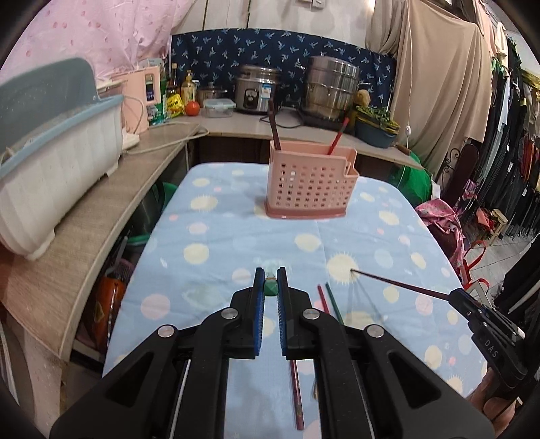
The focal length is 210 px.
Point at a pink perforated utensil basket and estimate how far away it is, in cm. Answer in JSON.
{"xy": [308, 181], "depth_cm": 38.5}
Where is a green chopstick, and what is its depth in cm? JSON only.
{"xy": [270, 288], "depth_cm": 12.1}
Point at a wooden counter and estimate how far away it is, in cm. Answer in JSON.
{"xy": [101, 209], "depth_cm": 29.4}
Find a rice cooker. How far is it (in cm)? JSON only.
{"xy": [256, 93], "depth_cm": 87.9}
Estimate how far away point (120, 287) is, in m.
0.369
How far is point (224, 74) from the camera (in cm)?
105.2
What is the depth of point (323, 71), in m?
0.763
